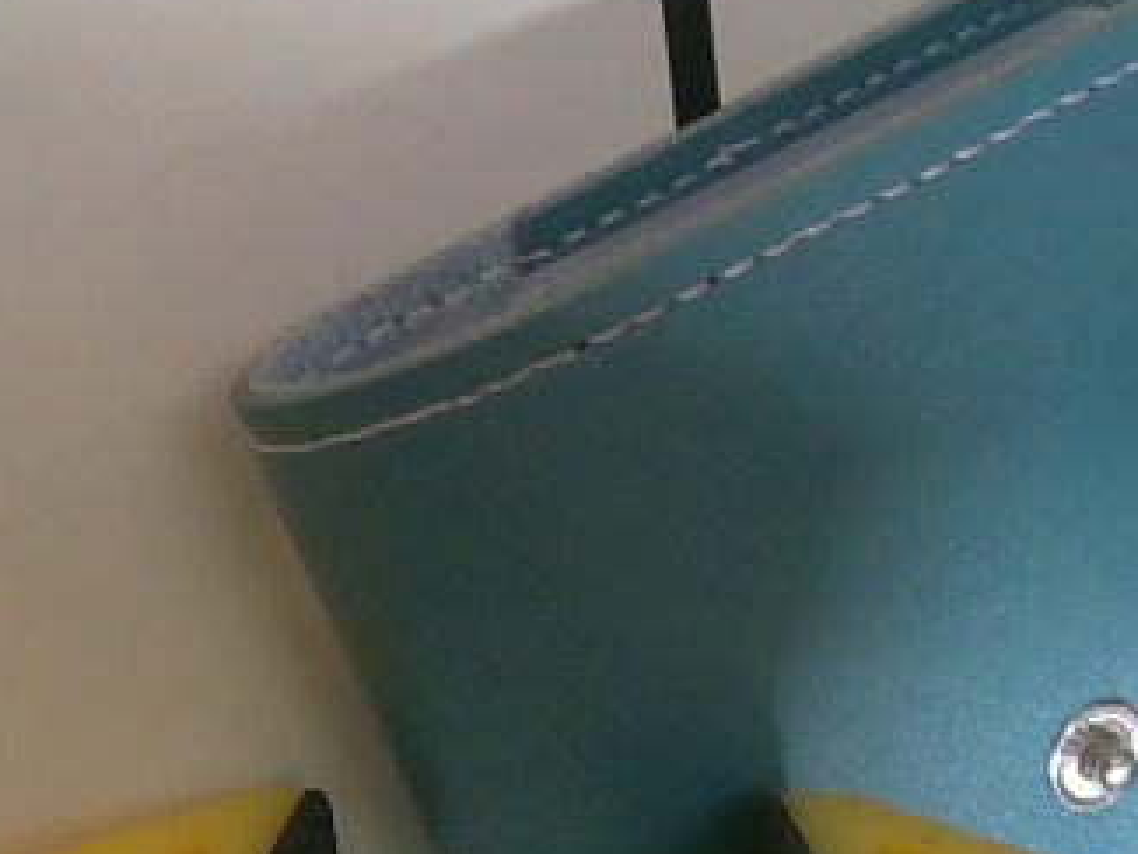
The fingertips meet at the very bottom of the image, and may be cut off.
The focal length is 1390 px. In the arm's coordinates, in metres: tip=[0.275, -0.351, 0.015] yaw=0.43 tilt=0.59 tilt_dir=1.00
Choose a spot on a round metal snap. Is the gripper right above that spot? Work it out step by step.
Round metal snap: at (1101, 750)
Spot straight below the gripper: (543, 851)
Offset right in the picture ≈ 0.040 m
Offset up in the picture ≈ 0.004 m
Picture right, in the arm's axes = (cos(yaw), sin(yaw)) = (cos(0.43), sin(0.43)) = (0.909, 0.417)
Picture up, in the arm's axes = (-sin(yaw), cos(yaw)) = (-0.417, 0.909)
Move = offset right * picture right + offset up * picture up = 0.040 * (0.909, 0.417) + 0.004 * (-0.417, 0.909) = (0.035, 0.020) m
Goal = tip + move = (0.275, -0.351) + (0.035, 0.020) = (0.310, -0.331) m
Distance to move = sqrt(0.035^2 + 0.020^2) = 0.040 m
Lined up (within 0.02 m)? 0.040 >= 0.02, so no
